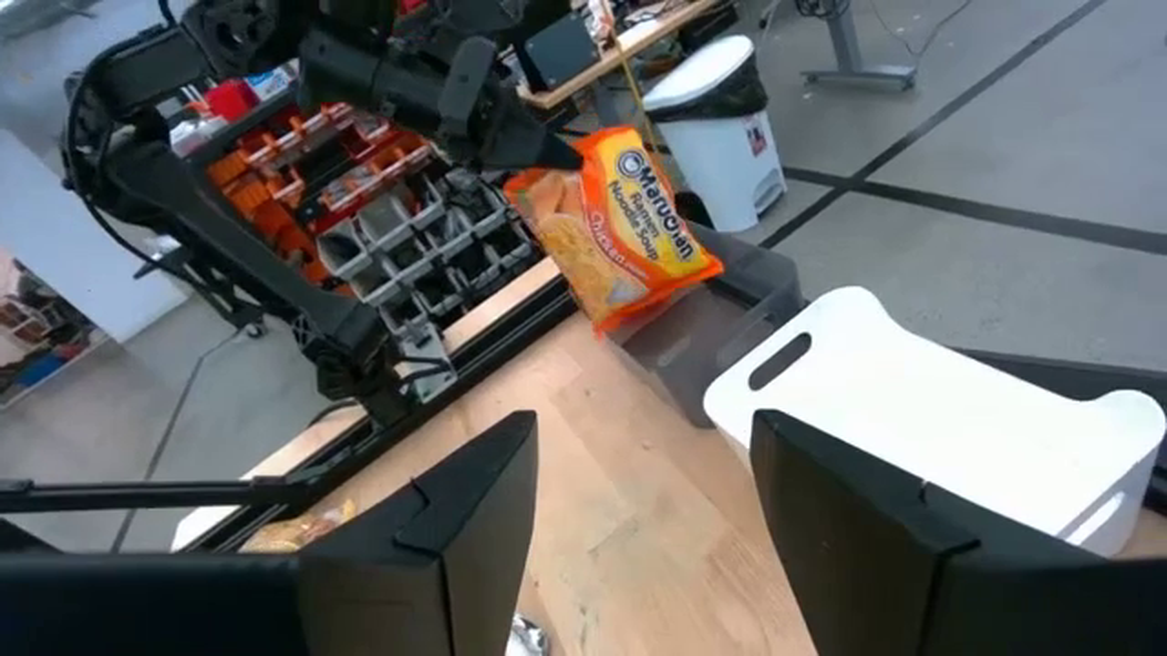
**Question:** In the real world, how wide is the orange snack packet @ (597,210) (cm)?
**Answer:** Roughly 10.8 cm.

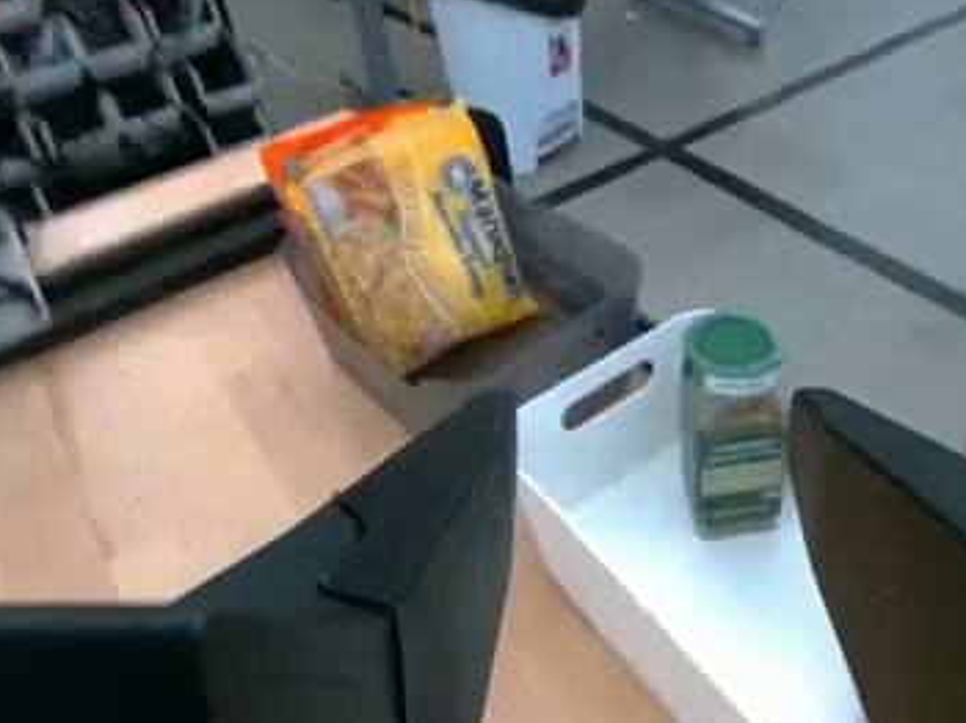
**Question:** In the real world, how wide is the packet (cm)?
**Answer:** Roughly 11.3 cm.

